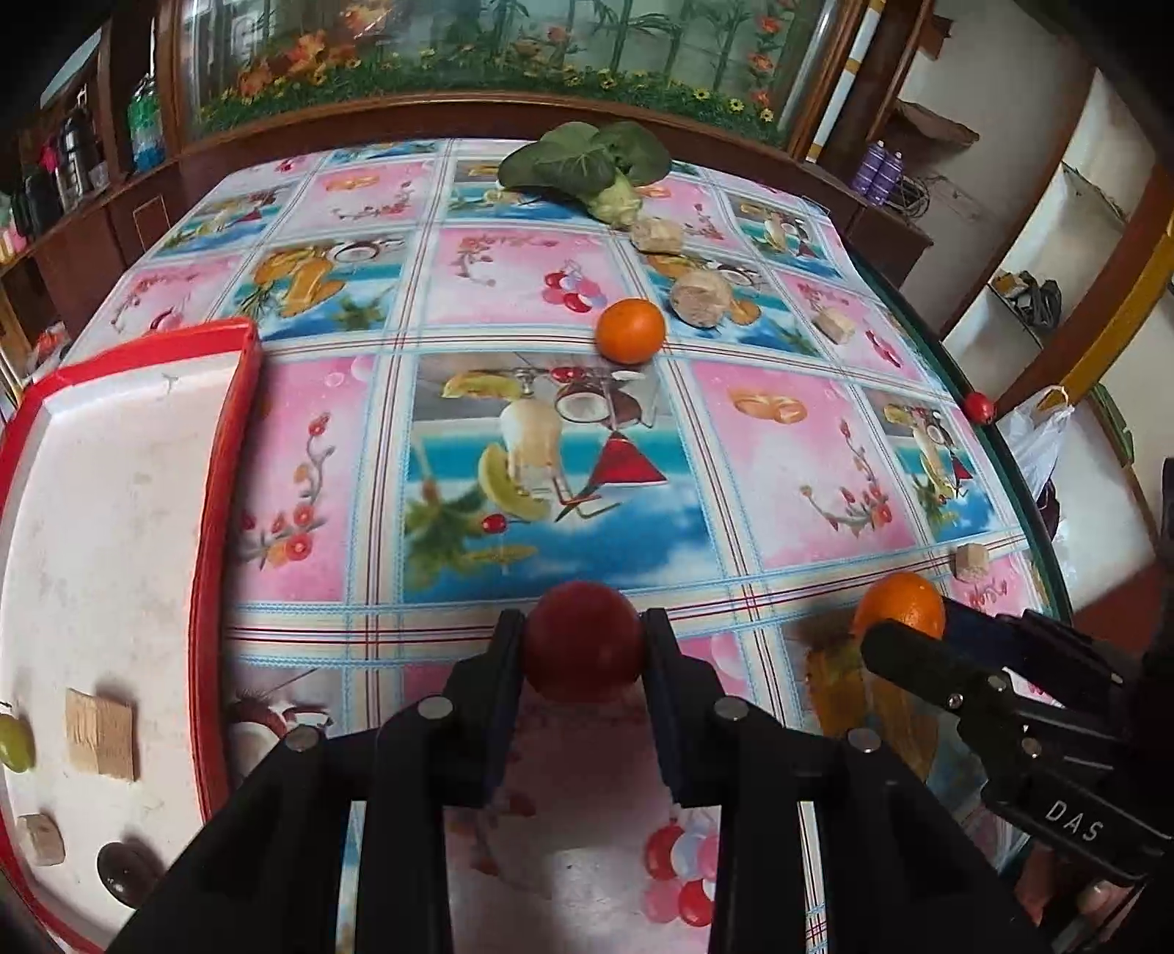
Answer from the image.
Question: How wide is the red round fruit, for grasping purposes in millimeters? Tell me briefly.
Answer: The red round fruit measures 28 mm across.

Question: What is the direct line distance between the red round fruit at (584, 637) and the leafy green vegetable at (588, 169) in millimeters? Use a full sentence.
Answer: The distance from the red round fruit to the leafy green vegetable is 342 mm.

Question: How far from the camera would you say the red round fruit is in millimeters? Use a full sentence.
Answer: By my estimate, the red round fruit is 100 mm from the camera.

